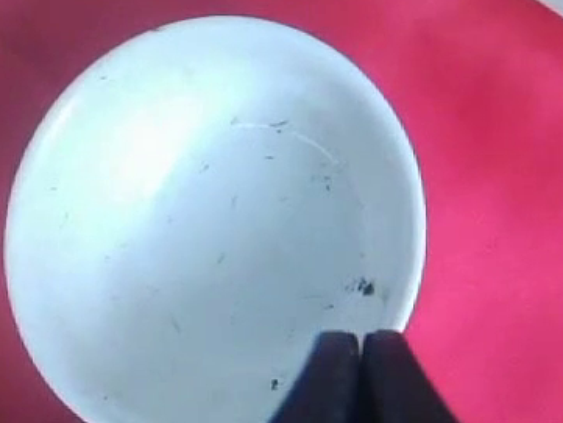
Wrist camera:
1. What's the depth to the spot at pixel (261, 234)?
27.1 cm
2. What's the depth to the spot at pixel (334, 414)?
9.1 cm
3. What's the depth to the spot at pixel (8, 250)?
24.5 cm
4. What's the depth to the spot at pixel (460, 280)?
24.9 cm
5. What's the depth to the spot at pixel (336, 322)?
26.0 cm
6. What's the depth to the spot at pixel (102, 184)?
26.7 cm
